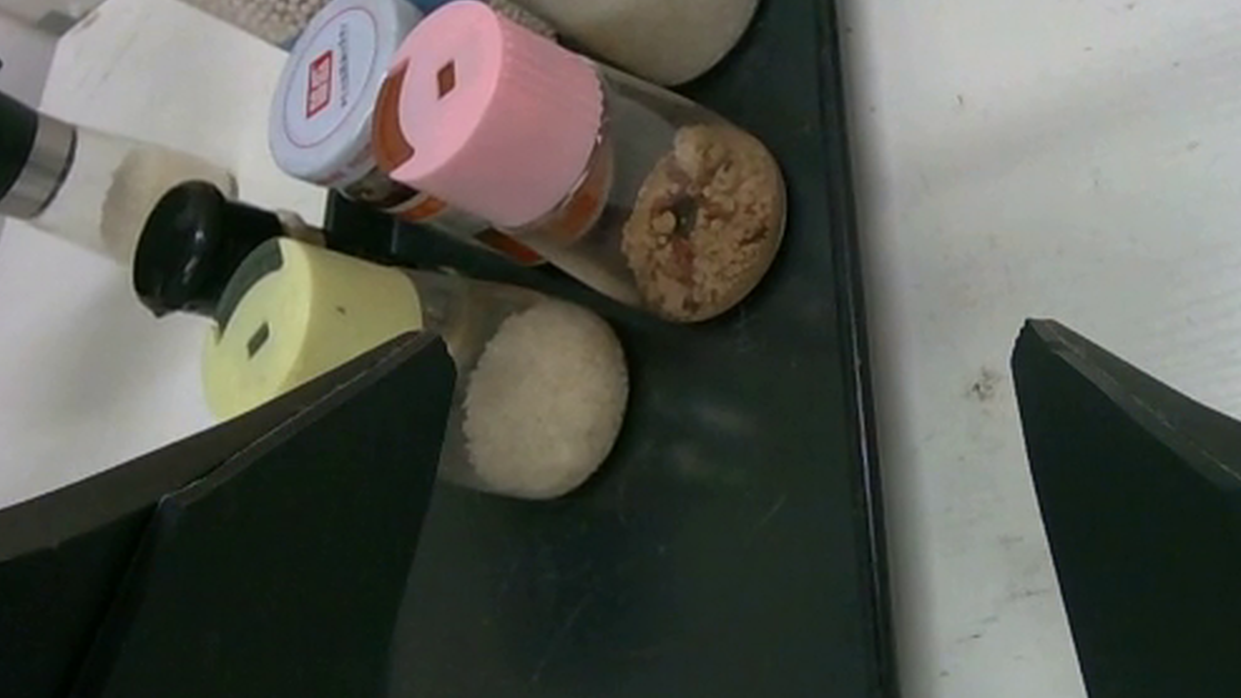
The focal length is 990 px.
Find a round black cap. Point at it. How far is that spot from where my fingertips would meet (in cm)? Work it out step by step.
Where the fingertips would meet: at (729, 347), depth ~ 14.9 cm
Round black cap: at (197, 237), depth ~ 28.1 cm
Ahead = object depth - fingertip depth = 28.1 - 14.9 = 13.2 cm
Right of the fingertips ~ -15.7 cm
Down from the fingertips ~ -1.4 cm
Total distance = sqrt(ahead**2 + right**2 + down**2) = sqrt(13.2**2 + (-15.7)**2 + (-1.4)**2) = 20.6 cm
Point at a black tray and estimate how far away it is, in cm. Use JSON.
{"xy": [661, 638], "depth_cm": 27.2}
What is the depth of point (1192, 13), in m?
0.243
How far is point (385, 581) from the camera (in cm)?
12.2
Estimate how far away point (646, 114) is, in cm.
25.7
